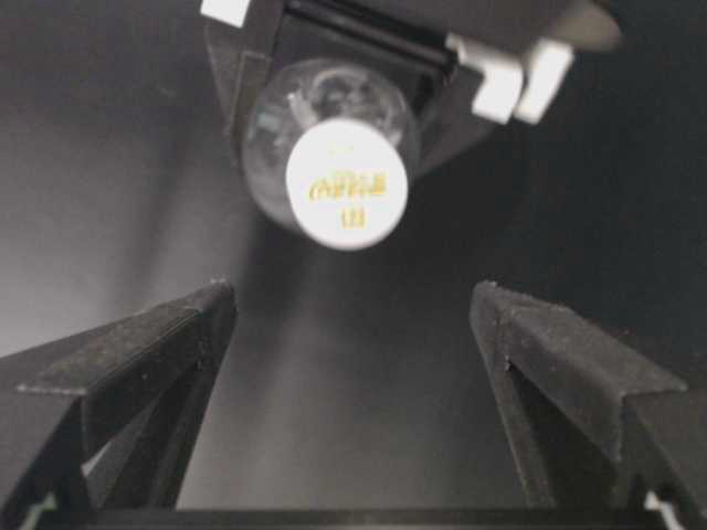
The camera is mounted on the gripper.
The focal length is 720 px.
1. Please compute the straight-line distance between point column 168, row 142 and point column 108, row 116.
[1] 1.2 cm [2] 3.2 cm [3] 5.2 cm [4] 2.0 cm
[2] 3.2 cm
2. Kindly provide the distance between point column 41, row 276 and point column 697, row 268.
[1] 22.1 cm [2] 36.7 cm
[2] 36.7 cm
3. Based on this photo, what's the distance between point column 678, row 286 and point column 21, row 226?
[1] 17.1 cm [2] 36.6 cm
[2] 36.6 cm
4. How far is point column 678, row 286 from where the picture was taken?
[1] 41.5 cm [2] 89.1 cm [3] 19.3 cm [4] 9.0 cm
[1] 41.5 cm
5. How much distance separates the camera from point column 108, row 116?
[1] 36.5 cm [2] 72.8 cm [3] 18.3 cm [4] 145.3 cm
[1] 36.5 cm
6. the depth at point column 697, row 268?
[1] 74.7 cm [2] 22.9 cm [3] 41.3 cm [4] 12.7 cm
[3] 41.3 cm
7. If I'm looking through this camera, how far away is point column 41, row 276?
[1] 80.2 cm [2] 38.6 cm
[2] 38.6 cm
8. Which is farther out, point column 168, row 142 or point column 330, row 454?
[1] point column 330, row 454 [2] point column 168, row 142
[1] point column 330, row 454
